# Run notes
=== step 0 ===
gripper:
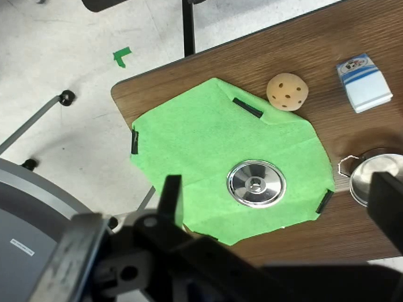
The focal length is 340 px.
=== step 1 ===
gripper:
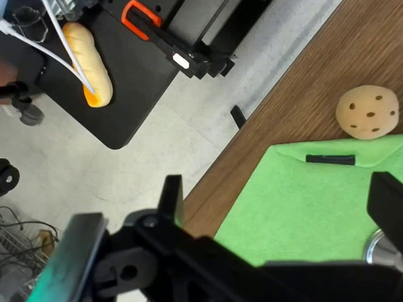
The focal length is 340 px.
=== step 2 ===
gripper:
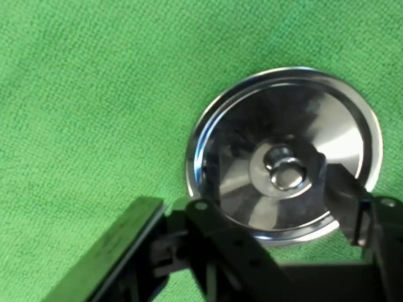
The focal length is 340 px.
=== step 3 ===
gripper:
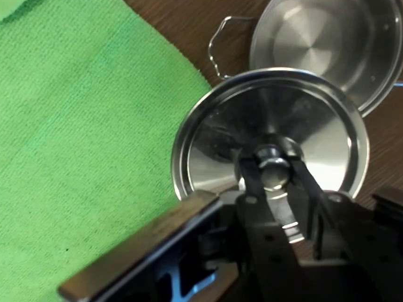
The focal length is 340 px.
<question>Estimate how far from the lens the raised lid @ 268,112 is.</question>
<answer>172 millimeters</answer>
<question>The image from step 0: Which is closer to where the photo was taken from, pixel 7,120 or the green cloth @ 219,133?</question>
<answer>The green cloth @ 219,133</answer>
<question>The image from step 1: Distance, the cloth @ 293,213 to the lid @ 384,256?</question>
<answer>106 millimeters</answer>
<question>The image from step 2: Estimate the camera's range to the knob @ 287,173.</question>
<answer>160 millimeters</answer>
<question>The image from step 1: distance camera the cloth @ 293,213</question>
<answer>392 millimeters</answer>
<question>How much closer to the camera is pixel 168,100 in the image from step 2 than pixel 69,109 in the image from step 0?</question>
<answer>1340 millimeters</answer>
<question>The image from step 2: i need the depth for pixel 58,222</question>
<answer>182 millimeters</answer>
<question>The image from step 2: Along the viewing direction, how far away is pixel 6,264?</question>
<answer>195 millimeters</answer>
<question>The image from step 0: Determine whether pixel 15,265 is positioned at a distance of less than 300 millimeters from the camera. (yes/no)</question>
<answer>No</answer>
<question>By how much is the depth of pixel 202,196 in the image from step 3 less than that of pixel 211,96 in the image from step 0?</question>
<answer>384 millimeters</answer>
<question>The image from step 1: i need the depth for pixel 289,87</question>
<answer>355 millimeters</answer>
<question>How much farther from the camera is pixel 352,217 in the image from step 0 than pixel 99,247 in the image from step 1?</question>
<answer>462 millimeters</answer>
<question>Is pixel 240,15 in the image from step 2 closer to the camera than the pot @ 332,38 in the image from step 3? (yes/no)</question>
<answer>Yes</answer>
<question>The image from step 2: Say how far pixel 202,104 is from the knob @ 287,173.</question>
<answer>51 millimeters</answer>
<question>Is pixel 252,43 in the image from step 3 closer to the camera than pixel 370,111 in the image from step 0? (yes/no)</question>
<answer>Yes</answer>
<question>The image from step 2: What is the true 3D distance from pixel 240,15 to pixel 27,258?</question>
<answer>169 millimeters</answer>
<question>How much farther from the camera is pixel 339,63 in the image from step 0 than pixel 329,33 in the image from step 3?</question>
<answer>228 millimeters</answer>
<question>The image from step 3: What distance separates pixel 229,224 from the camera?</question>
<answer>121 millimeters</answer>
